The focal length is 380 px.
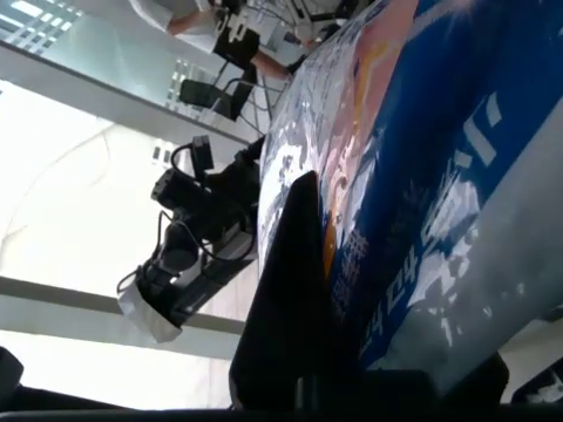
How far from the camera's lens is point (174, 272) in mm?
590

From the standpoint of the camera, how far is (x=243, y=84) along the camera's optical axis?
303.0 cm

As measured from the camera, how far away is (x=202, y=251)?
1.898 ft

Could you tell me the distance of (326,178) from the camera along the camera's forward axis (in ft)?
0.296

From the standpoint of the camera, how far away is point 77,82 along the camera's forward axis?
103.07 inches

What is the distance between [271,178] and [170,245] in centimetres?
46.3

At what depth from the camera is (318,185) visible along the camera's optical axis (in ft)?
0.301

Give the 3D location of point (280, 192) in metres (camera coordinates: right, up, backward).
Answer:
(0.000, 0.006, -0.124)

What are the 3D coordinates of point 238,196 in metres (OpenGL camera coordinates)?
(-0.059, 0.021, -0.547)

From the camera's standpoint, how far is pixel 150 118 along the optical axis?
2814 mm

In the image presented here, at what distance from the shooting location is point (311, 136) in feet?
0.341

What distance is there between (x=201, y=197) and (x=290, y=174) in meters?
0.433
